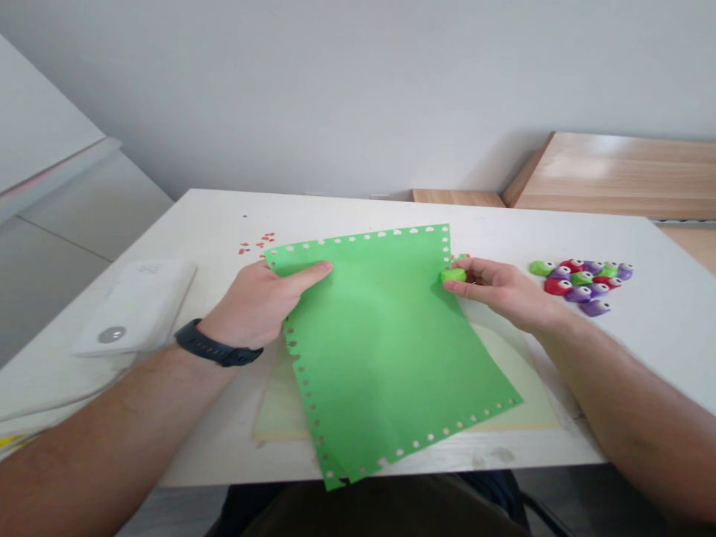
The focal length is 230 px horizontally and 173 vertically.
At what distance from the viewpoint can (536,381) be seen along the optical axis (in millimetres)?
242

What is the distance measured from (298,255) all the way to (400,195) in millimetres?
854

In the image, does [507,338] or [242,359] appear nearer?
[242,359]

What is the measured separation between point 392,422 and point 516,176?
1.117m

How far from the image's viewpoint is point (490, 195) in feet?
3.119

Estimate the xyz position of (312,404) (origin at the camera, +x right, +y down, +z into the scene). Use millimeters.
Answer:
(-42, 177, 243)

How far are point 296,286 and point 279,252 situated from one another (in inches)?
2.18

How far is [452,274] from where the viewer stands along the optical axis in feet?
0.911

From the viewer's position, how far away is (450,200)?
3.080 ft

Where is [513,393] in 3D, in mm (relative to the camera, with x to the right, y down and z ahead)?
(173, 184, 236)

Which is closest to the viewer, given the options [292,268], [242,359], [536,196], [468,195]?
[242,359]

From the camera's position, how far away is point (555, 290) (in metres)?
0.305

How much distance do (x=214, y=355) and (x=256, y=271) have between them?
9.5 cm

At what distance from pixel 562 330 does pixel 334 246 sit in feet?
0.845

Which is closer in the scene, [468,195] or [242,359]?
[242,359]

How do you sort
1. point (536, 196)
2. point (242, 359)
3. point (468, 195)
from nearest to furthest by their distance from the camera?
point (242, 359) → point (468, 195) → point (536, 196)

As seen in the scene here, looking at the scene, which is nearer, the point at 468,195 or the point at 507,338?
the point at 507,338

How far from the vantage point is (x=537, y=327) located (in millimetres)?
209

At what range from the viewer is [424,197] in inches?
37.08

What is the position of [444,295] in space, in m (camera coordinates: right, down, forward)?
(0.115, 0.048, 0.294)

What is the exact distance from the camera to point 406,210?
45.8 cm

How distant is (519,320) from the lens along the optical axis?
21.3cm

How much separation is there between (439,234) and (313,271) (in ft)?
0.496
